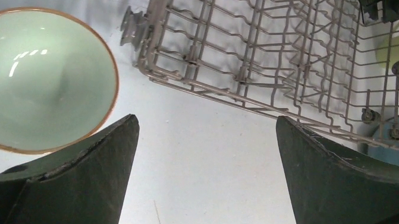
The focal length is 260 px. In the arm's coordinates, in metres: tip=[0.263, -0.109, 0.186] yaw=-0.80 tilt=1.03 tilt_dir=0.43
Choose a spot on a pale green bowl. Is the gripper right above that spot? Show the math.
Pale green bowl: at (33, 81)
Spot straight below the gripper: (133, 113)
Error right in the picture ≈ -0.102 m
Error up in the picture ≈ 0.034 m
Picture right, in the arm's axes = (cos(yaw), sin(yaw)) = (cos(-0.80), sin(-0.80)) = (0.697, -0.717)
Picture up, in the arm's axes = (-sin(yaw), cos(yaw)) = (0.717, 0.697)
Move = error right × picture right + error up × picture up = -0.102 × (0.697, -0.717) + 0.034 × (0.717, 0.697) = (-0.047, 0.097) m
Goal = tip + move = (0.263, -0.109) + (-0.047, 0.097) = (0.216, -0.012) m
Distance to move = √((-0.047)² + 0.097²) = 0.108 m
Lined up (within 0.02 m)? 0.108 ≥ 0.02, so no
